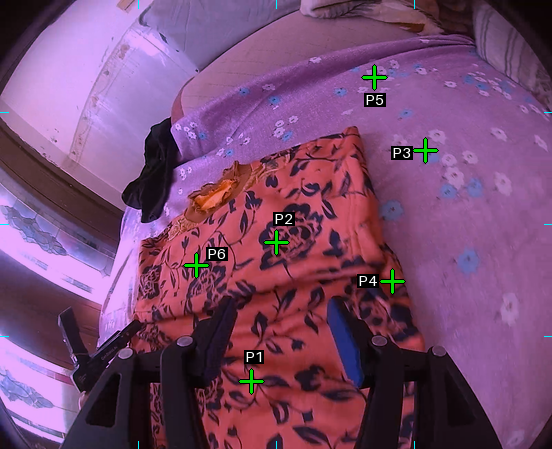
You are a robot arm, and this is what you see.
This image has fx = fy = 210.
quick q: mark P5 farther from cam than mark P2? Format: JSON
{"estimate": true}

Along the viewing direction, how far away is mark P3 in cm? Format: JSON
{"estimate_cm": 17.7}

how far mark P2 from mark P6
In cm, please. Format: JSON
{"estimate_cm": 13.4}

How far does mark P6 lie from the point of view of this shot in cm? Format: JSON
{"estimate_cm": 28.4}

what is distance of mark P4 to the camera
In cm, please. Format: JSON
{"estimate_cm": 14.3}

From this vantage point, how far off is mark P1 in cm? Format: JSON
{"estimate_cm": 16.2}

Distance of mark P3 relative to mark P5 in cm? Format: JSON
{"estimate_cm": 22.6}

